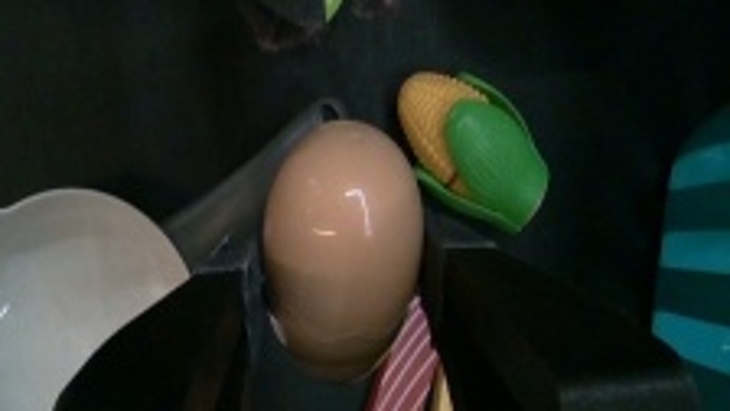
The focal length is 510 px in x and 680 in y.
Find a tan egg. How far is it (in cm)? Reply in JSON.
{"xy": [340, 236], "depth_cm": 11.2}
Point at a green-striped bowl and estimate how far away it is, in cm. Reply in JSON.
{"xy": [699, 252], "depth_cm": 27.2}
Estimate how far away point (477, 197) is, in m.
0.257
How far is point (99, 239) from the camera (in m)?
0.247
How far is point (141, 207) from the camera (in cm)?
26.1
